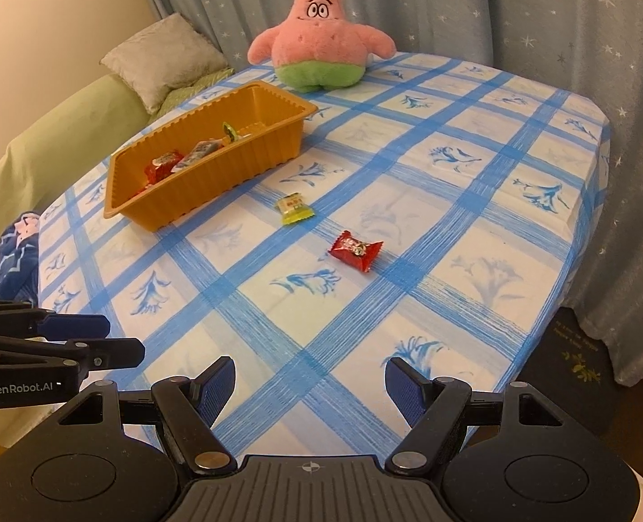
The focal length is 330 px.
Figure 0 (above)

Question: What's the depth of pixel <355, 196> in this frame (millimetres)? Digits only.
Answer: 341

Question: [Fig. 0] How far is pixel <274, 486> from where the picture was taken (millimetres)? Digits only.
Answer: 48

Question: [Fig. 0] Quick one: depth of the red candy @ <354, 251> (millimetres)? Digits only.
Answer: 269

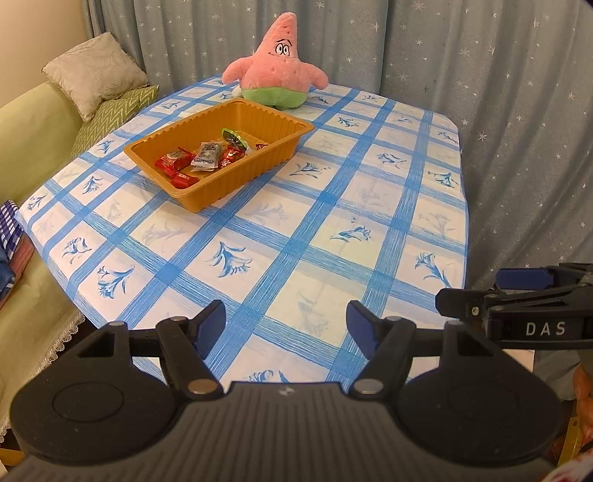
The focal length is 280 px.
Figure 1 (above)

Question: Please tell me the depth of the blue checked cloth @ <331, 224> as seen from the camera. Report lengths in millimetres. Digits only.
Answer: 395

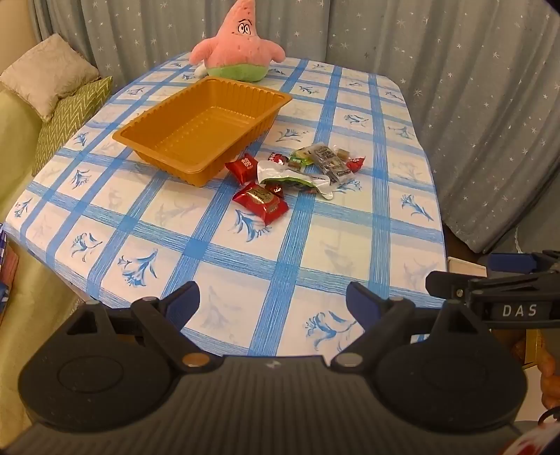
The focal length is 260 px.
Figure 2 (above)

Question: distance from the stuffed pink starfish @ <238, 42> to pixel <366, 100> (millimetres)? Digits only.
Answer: 358

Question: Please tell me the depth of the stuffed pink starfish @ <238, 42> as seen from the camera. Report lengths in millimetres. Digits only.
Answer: 509

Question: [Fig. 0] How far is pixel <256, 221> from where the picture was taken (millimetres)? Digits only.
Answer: 348

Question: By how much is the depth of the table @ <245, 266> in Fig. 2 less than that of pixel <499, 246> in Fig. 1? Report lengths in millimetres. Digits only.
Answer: 635

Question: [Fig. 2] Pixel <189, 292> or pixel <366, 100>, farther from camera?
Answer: pixel <366, 100>

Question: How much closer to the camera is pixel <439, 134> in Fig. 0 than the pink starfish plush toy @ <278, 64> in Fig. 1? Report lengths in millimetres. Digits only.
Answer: 151

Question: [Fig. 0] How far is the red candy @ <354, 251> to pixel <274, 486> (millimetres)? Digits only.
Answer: 228

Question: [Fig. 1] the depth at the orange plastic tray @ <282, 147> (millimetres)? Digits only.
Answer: 446

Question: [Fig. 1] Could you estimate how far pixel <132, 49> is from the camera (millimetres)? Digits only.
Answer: 1021

